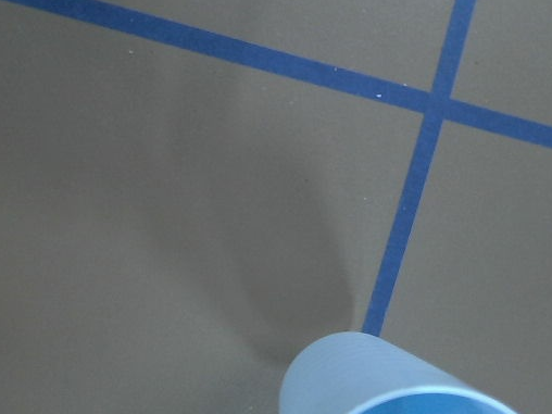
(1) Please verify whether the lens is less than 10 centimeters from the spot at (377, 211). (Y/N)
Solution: N.
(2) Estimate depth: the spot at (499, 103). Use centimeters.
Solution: 24.7 centimeters from the camera.
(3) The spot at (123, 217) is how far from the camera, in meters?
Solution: I'd estimate 0.227 meters.
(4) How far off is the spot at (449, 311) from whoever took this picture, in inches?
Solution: I'd estimate 10.2 inches.
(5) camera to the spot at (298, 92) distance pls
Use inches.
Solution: Depth: 9.1 inches.
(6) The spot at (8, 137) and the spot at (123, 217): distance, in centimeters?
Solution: Straight line: 6.0 centimeters.
